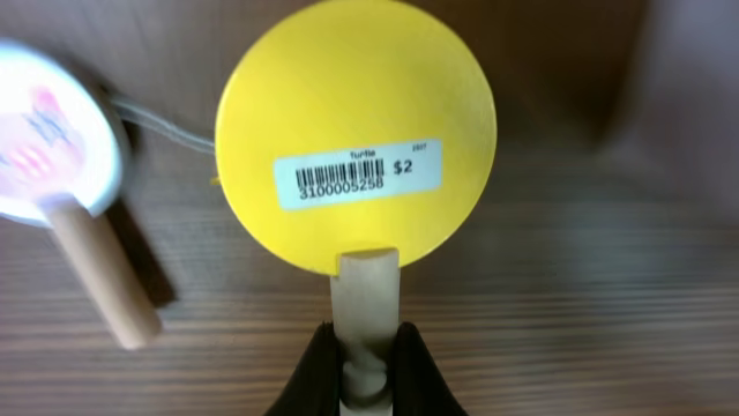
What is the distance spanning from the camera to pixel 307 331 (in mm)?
167

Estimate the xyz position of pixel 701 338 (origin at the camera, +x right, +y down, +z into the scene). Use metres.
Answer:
(0.184, 0.072, 0.206)

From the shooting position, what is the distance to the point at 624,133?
5.53 inches

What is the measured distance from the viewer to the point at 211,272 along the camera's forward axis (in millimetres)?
146

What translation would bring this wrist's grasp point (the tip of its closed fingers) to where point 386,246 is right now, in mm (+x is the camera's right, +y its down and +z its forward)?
(4, -26, -15)

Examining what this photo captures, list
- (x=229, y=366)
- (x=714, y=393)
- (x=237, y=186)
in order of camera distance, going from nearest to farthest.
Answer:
(x=237, y=186), (x=229, y=366), (x=714, y=393)

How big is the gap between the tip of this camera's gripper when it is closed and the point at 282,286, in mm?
68

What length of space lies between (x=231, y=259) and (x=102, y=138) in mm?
59

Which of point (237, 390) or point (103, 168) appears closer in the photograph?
point (103, 168)

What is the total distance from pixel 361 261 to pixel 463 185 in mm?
27

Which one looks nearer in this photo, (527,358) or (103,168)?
(103,168)

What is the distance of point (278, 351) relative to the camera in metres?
0.170

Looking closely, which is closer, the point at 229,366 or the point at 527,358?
the point at 229,366

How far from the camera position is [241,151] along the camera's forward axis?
0.232ft

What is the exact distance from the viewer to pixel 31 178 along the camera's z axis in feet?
0.362

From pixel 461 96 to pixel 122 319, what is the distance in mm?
134

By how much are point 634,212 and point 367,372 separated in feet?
0.461

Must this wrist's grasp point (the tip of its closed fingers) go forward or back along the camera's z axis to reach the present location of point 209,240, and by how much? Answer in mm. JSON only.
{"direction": "forward", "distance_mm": 44}

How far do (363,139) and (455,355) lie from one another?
0.149 meters

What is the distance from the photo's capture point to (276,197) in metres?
0.074

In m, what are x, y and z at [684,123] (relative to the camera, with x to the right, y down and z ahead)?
(0.120, -0.033, 0.142)

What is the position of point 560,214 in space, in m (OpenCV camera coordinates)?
(0.079, 0.002, 0.154)

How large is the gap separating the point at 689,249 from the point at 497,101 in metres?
0.128

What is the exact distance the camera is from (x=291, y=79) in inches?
2.66

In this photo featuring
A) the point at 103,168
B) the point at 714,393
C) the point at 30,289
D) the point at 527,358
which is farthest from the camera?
the point at 714,393

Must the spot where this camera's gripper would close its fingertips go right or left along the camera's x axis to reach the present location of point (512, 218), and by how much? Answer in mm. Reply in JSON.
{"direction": "right", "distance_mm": 59}

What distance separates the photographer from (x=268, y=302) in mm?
156
